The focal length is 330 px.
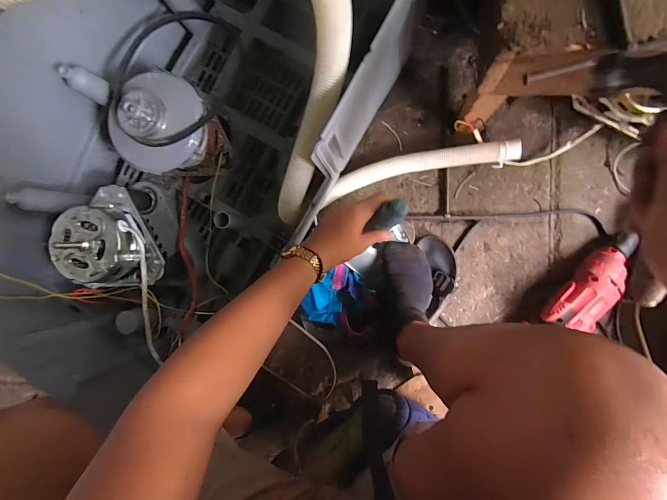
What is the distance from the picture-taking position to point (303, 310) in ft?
2.244

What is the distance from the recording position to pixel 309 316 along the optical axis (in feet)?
2.193

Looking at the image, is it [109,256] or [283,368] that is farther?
[283,368]

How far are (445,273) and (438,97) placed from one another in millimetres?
347

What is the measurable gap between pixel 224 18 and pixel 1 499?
75.6cm

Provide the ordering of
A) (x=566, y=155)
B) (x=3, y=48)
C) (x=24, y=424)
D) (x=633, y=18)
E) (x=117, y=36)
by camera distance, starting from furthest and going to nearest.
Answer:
(x=566, y=155) > (x=117, y=36) > (x=3, y=48) > (x=24, y=424) > (x=633, y=18)

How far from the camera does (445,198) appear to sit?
64.4 cm

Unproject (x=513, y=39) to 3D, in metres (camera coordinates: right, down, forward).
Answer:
(0.180, -0.211, 0.325)

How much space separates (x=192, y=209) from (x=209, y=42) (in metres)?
0.317

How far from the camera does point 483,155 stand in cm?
60.0

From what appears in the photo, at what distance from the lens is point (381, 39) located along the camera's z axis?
0.364 m

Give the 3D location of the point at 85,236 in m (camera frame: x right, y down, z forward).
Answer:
(-0.361, -0.019, 0.472)

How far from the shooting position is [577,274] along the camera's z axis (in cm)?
57.4

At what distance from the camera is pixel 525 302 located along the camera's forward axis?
2.069 ft

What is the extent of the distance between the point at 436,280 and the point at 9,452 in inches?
25.50

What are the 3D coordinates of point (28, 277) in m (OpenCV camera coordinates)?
(-0.545, 0.049, 0.581)

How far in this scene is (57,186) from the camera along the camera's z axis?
0.578 m

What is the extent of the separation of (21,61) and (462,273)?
78.7cm

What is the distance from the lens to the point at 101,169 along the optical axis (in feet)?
2.073

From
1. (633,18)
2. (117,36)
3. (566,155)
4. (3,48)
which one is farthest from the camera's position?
(566,155)

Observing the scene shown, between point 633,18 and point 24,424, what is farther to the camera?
point 24,424

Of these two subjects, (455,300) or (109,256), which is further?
(455,300)

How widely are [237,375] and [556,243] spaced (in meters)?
0.624
